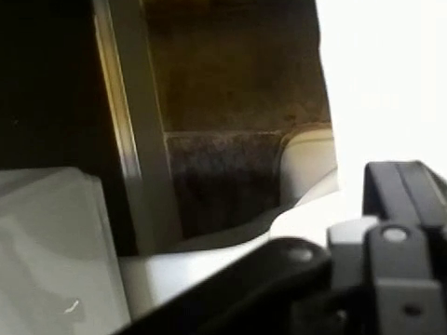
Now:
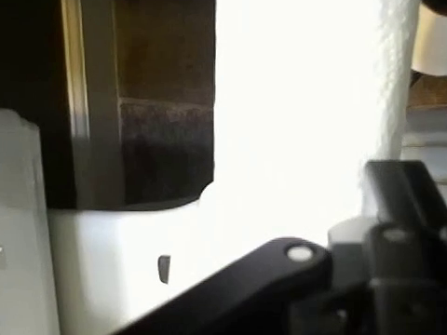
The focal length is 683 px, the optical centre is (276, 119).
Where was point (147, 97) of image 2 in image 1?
[192, 128]
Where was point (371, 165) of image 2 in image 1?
moved
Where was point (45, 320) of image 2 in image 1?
out of view
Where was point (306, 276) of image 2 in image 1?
on the gripper
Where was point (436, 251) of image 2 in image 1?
on the gripper
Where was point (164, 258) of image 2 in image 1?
hidden
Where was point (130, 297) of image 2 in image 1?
out of view
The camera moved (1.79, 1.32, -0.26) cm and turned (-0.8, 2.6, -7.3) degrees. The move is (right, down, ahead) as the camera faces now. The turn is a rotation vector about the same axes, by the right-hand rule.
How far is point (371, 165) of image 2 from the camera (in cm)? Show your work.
Match in image 1: it moved, so can't triangulate
Estimated depth ~ 16.5 cm
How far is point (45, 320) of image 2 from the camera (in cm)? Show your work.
Match in image 1: out of view, so can't triangulate
Estimated depth ~ 54.2 cm
